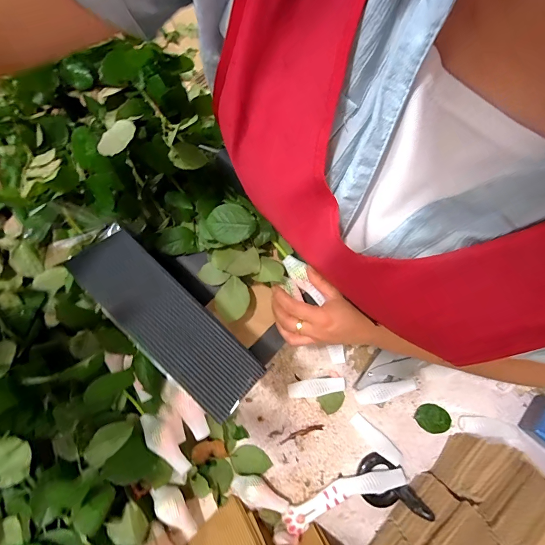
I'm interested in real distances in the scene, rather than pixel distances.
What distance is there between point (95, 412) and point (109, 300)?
0.194m

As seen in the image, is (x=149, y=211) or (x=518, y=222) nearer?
(x=518, y=222)

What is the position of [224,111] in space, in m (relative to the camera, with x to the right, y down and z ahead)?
(-0.036, -0.119, 0.238)

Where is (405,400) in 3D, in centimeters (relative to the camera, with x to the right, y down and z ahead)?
(20.8, 20.1, 50.2)

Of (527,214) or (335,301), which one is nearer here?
(527,214)

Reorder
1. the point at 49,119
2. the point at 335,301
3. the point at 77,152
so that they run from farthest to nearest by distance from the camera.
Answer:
the point at 49,119 > the point at 77,152 > the point at 335,301

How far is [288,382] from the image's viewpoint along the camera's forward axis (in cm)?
50.4

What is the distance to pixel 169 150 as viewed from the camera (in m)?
0.420

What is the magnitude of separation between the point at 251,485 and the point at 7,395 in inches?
12.95

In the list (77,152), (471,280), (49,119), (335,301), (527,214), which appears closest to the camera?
(527,214)

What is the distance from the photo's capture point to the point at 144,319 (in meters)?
0.304

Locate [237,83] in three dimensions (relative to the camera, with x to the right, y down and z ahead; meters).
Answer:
(-0.022, -0.122, 0.207)

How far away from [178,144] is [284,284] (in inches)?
8.95

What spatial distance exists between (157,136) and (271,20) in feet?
1.046

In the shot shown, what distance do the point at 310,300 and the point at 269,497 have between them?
0.286 meters

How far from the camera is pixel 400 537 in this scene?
41.6 centimetres

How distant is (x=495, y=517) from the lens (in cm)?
33.5

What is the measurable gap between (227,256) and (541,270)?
1.040ft

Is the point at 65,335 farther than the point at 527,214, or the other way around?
the point at 65,335

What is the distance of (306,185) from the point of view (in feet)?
0.700

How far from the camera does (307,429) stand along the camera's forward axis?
1.597ft

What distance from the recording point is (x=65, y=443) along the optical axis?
392 millimetres

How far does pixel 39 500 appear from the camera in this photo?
35.8 cm
